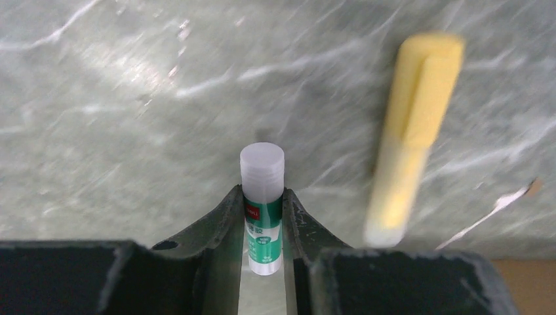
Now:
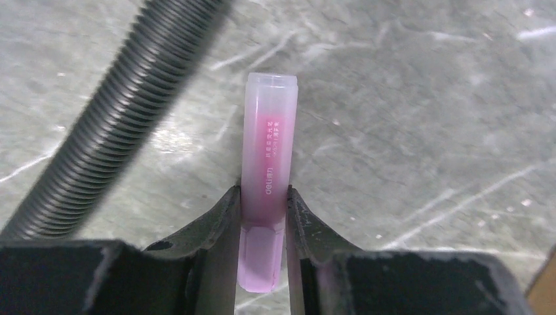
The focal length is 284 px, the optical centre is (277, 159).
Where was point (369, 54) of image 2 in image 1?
[30, 135]
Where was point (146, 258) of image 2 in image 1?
on the gripper
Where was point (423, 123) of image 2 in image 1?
[128, 182]
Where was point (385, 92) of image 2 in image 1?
[71, 163]
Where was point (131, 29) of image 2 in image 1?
out of view
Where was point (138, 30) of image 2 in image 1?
out of view
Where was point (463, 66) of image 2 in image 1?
[135, 131]
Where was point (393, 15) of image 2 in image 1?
[27, 99]
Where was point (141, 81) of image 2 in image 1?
out of view
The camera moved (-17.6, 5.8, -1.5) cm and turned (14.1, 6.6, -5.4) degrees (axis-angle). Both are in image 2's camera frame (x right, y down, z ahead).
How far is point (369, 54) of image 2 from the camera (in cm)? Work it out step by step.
Match in image 1: (30, 135)
Lens distortion: small
Without the rotation = (30, 135) rotated by (-14.1, -6.6, 5.4) degrees = (-33, 179)
Shift in x = -33 − 369 = -402 px
Pixels from centre = -33 − 277 = -310 px
Depth = (focal length × move right − pixels from centre × move ahead) ÷ shift = (284 × (-17.6) − (-310) × (-1.5)) ÷ (-402) = (-4998.4 − 465) ÷ (-402) = -5463.4 ÷ (-402) = 13.6 cm
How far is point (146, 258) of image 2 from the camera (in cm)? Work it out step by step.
Match in image 1: it moves with the camera, so can't triangulate
Depth by eye ≈ 4.0 cm
